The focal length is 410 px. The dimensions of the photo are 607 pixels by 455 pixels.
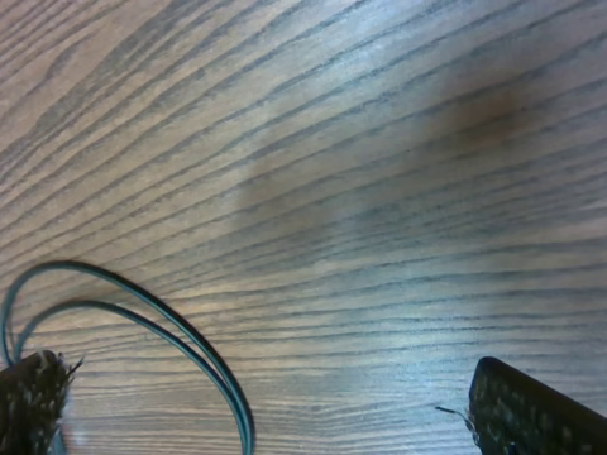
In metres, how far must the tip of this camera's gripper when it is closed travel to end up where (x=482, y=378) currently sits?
0.05

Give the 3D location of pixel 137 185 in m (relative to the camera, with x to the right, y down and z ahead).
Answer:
(-0.075, -0.019, 0.181)

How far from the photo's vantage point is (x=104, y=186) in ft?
0.61

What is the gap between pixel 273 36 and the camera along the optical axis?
14.3 cm

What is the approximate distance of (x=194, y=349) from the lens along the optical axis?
0.21 m

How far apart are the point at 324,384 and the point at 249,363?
3.8 centimetres

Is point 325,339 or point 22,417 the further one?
point 325,339

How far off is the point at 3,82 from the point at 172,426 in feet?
0.67

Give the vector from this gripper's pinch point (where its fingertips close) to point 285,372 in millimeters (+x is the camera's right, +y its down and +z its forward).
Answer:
(-2, 35, 102)

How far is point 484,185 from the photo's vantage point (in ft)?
0.47

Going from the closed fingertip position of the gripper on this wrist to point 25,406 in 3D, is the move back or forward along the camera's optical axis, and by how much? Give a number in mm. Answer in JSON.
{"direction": "back", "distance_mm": 20}

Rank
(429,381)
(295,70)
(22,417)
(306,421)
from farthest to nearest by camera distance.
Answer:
1. (306,421)
2. (429,381)
3. (295,70)
4. (22,417)

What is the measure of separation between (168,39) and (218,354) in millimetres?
146

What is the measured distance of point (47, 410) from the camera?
0.08 m

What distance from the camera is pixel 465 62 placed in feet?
0.43

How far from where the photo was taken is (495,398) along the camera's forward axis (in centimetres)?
9.0

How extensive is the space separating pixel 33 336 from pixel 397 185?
23.9 cm

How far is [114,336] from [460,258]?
184 millimetres

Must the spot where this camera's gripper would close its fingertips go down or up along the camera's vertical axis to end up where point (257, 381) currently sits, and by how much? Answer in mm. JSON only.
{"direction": "down", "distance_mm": 42}

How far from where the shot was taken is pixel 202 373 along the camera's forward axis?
0.21 metres

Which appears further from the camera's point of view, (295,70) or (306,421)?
(306,421)

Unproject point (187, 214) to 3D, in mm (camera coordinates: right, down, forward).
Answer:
(-52, -6, 179)

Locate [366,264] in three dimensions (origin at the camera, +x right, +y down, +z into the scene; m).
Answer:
(0.024, 0.015, 0.165)

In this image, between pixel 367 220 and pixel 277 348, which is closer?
pixel 367 220

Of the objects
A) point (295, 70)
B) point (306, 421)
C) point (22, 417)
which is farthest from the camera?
point (306, 421)

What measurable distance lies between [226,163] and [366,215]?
5.9 centimetres

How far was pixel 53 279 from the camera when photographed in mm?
220
